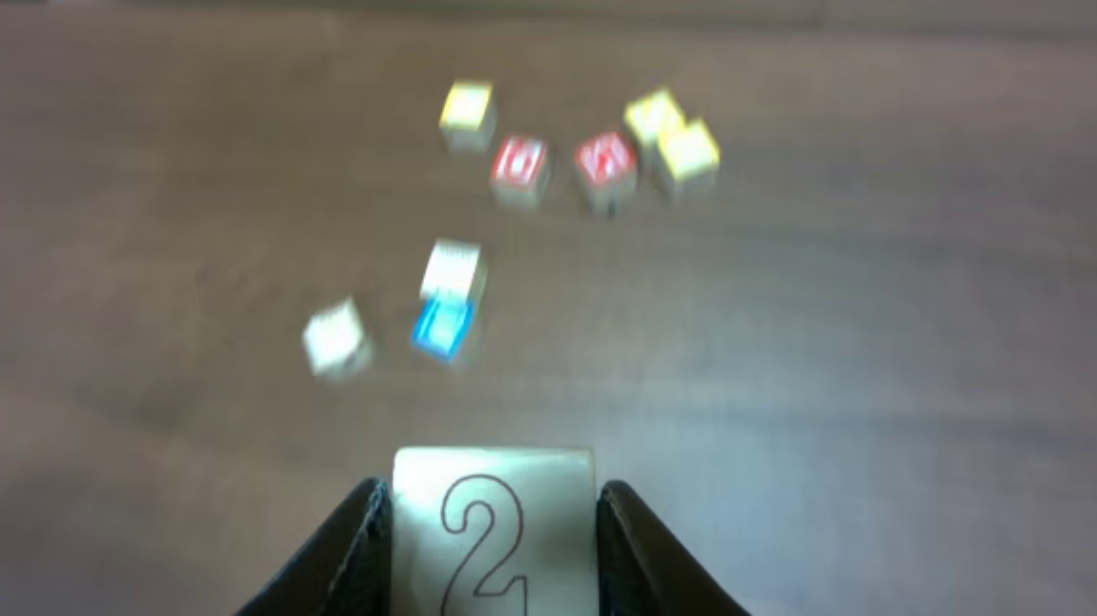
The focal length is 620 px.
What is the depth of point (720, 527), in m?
0.324
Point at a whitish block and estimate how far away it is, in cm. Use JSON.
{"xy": [491, 504], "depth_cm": 9.3}
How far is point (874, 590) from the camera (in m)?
0.300
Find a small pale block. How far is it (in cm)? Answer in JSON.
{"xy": [338, 348], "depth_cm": 37.7}
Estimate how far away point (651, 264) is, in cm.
38.9
